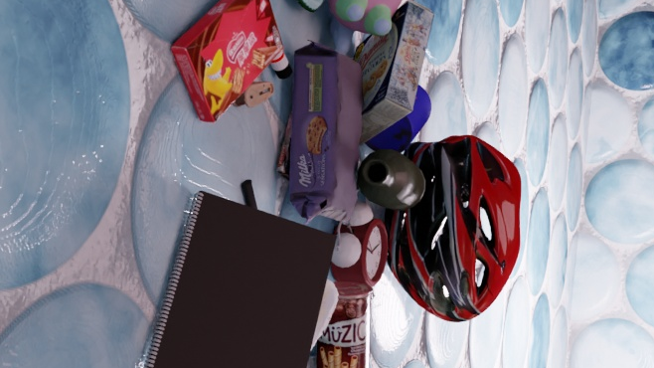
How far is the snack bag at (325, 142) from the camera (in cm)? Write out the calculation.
Opposite edges: (317, 44), (310, 220)
Actual size: about 20.4 cm
Apparent size = sqrt((317 - 310)^2 + (220 - 44)^2) = 176 px
Focal length: about 910 px
Depth = focal length * actual size / apparent size = 910 * 20.4 / 176 = 105.5 cm
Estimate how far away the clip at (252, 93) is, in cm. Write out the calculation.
Opposite edges: (233, 104), (274, 84)
Actual size: about 4.7 cm
Apparent size = sqrt((274 - 233)^2 + (104 - 84)^2) = 46 px
Depth = focal length * actual size / apparent size = 910 * 4.7 / 46 = 93.0 cm
